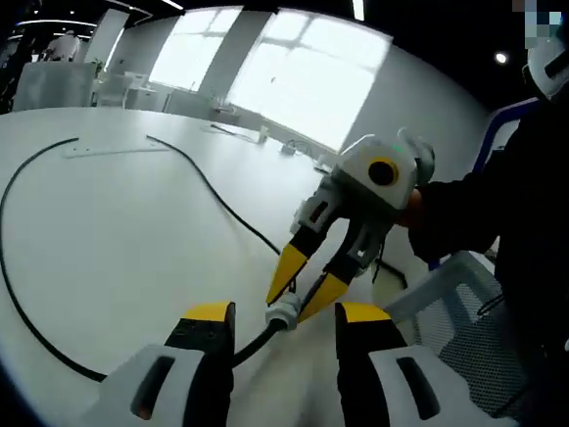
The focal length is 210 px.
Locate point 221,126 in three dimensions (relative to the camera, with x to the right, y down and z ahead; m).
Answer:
(-0.428, -0.590, 1.280)

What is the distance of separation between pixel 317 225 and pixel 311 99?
253.0 centimetres

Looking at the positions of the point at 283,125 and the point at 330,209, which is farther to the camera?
the point at 283,125

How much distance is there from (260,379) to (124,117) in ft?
3.078

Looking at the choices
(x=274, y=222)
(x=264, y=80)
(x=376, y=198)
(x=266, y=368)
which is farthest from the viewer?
(x=264, y=80)

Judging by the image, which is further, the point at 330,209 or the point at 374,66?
the point at 374,66

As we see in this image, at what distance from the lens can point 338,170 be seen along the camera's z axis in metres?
0.184

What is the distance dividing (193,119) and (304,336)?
1.293 m

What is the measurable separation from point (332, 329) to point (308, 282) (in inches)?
3.09

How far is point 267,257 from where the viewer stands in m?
0.287

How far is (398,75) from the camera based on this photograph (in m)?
1.752

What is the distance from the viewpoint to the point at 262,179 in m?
0.603

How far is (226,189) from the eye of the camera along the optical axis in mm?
424

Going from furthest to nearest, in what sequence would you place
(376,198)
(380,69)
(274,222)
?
1. (380,69)
2. (274,222)
3. (376,198)

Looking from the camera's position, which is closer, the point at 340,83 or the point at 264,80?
the point at 340,83

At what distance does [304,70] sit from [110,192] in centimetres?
270.6

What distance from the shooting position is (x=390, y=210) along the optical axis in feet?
0.577

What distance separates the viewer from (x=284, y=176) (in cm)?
75.2

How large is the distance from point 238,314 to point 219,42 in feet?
12.369

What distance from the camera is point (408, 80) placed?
1717 mm

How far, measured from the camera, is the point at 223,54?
2.410m

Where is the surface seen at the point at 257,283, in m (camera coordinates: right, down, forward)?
(-0.032, 0.082, 0.231)

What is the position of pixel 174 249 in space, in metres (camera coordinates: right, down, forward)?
(-0.126, 0.042, 0.213)
